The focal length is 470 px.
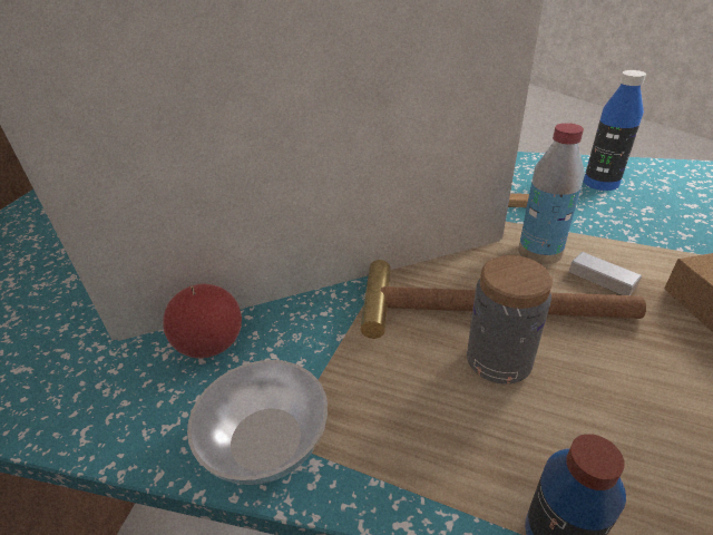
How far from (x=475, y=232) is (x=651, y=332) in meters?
0.232

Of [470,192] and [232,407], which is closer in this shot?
[232,407]

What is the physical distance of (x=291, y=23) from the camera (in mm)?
410

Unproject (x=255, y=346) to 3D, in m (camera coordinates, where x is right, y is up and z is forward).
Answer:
(-0.111, -0.087, 0.519)

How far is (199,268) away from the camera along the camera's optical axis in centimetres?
51.7

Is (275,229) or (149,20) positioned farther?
(275,229)

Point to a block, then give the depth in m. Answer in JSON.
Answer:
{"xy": [605, 274], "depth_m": 0.559}

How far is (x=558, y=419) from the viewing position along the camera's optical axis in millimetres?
429

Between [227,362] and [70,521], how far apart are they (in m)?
0.838

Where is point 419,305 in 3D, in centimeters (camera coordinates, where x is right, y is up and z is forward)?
(7.2, -4.4, 53.9)

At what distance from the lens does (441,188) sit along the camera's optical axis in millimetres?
569

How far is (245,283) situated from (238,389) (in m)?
0.144

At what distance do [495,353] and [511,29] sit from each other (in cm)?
32.8

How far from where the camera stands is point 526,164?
83.9 centimetres

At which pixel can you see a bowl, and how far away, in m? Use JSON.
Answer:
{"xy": [257, 421], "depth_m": 0.437}

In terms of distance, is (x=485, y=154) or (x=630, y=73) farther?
(x=630, y=73)

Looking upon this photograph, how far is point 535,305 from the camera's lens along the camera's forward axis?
399 millimetres

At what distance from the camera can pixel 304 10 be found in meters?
0.408

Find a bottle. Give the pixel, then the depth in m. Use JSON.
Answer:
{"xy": [578, 490], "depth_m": 0.289}

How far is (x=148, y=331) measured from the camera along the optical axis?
1.777 feet
